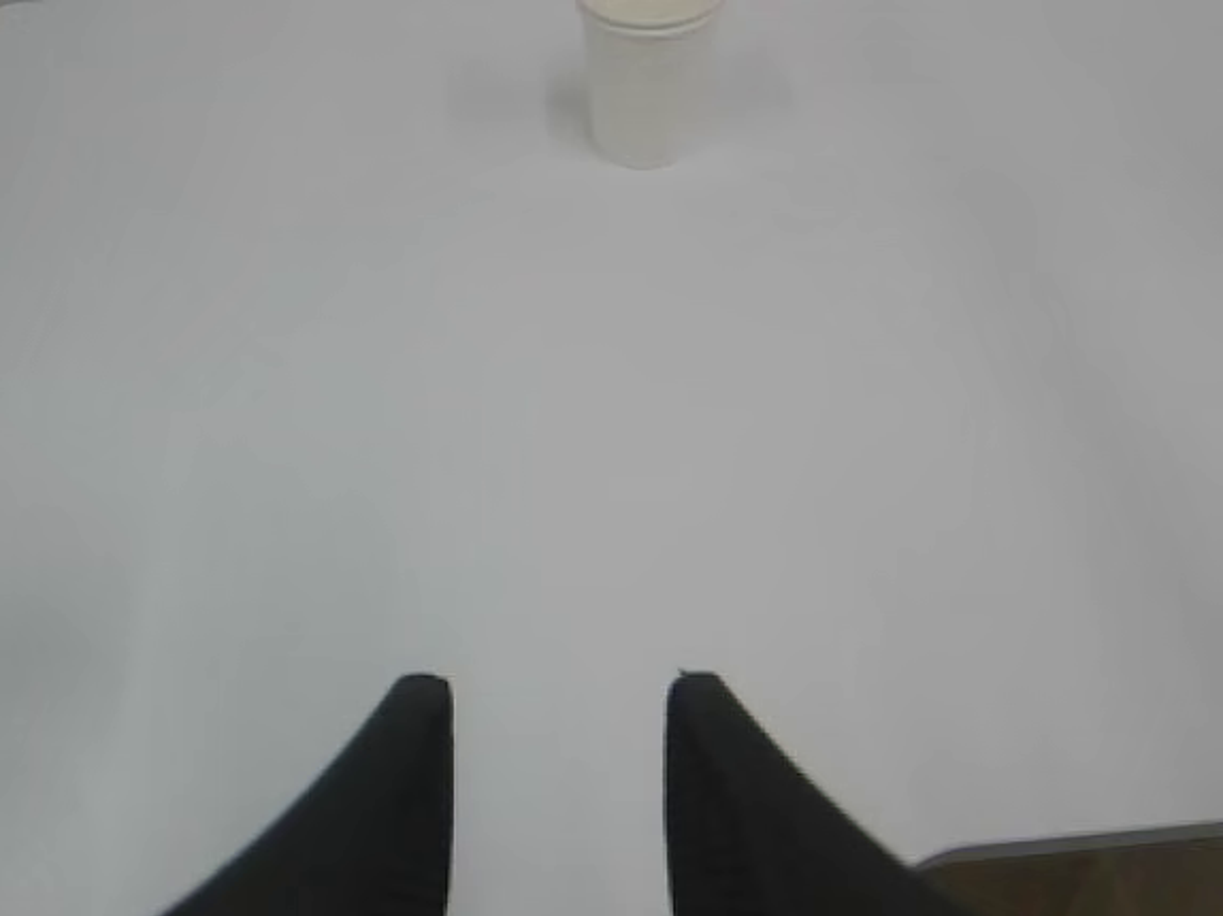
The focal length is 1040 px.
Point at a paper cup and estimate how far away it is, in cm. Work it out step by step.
Pixel: (648, 82)
Endpoints: (584, 85), (704, 85)
Size in pixels = 704 - 584 = 120 px
Actual size ≈ 6.0 cm
Distance from the camera = focal length * actual size / size in pixels = 1040 * 6.0 / 120 = 52.0 cm
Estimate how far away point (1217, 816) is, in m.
0.351
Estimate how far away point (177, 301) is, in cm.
50.5
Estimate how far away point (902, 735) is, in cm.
36.9
